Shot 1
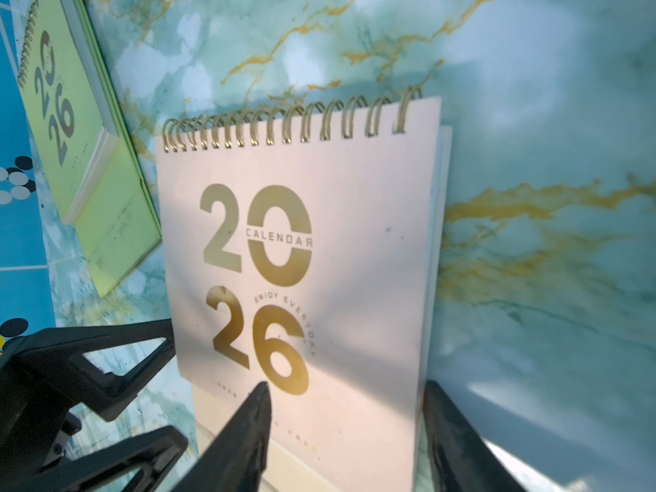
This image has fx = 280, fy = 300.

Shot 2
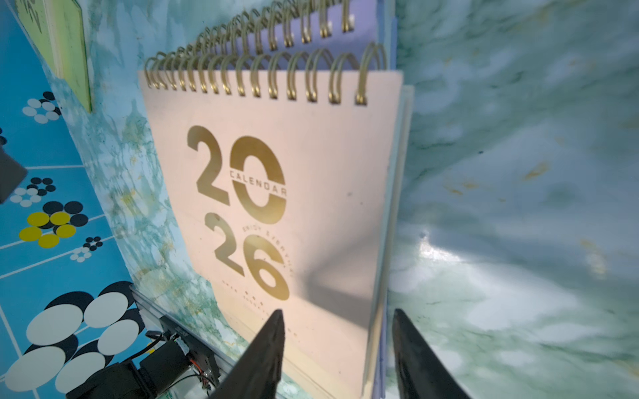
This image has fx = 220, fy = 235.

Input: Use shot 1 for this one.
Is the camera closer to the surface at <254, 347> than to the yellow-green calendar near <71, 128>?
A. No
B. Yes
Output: B.
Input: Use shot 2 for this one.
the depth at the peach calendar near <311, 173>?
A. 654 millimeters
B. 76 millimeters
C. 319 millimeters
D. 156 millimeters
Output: B.
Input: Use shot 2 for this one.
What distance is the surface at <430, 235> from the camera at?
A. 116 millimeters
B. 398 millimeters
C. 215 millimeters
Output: A.
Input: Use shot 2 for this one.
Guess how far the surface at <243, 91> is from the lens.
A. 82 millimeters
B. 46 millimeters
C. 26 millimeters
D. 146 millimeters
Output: A.
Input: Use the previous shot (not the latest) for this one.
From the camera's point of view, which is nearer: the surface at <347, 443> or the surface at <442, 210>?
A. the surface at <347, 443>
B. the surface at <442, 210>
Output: B.
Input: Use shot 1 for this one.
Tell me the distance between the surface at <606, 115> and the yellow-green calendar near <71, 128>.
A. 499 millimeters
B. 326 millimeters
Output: B.
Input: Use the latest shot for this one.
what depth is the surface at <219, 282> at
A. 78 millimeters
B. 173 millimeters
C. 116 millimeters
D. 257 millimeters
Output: B.
